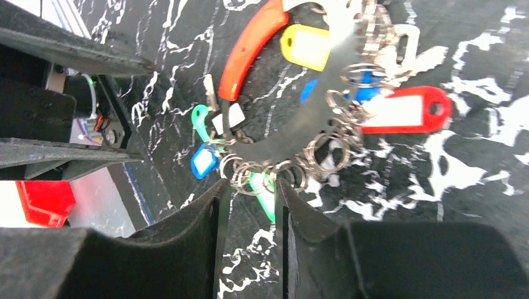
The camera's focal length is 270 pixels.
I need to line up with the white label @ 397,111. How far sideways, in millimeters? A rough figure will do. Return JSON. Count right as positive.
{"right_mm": 75}
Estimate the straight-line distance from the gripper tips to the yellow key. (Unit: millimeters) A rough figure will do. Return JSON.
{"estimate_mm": 86}
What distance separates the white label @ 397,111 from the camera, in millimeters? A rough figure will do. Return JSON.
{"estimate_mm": 136}
